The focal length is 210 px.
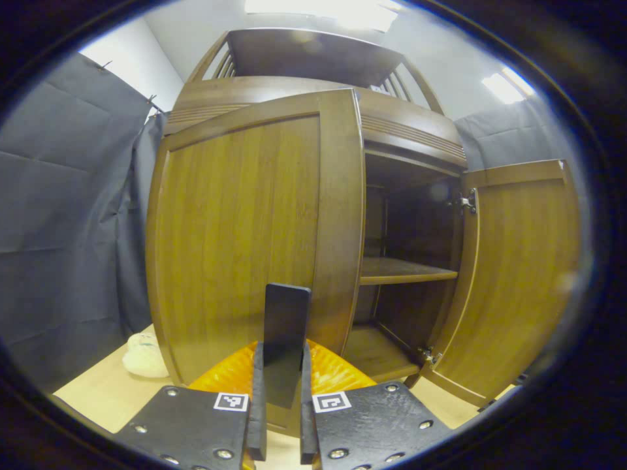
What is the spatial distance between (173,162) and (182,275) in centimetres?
15.3

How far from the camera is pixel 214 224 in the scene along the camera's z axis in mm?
181

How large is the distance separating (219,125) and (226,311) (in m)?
0.222

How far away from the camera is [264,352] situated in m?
0.115

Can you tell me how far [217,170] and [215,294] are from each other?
5.54 inches

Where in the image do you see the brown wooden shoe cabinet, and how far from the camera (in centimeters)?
[307, 98], 15.6 centimeters

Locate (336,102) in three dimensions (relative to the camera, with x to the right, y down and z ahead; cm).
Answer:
(2.7, -13.2, 15.0)

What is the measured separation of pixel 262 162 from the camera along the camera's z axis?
0.171 m

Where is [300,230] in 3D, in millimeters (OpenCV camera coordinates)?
(-10, -4, 162)

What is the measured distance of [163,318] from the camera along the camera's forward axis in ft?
0.636

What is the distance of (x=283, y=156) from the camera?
16.6 cm

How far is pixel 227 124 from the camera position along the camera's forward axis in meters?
0.179

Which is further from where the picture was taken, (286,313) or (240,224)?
(240,224)

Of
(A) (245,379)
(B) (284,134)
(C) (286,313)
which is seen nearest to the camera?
(A) (245,379)

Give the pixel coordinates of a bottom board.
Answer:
[373,352]

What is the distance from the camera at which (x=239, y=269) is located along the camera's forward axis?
0.174 m

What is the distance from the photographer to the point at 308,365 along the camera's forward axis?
0.098 meters

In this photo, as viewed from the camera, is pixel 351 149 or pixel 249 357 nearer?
pixel 249 357

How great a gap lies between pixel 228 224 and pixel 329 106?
0.505 feet
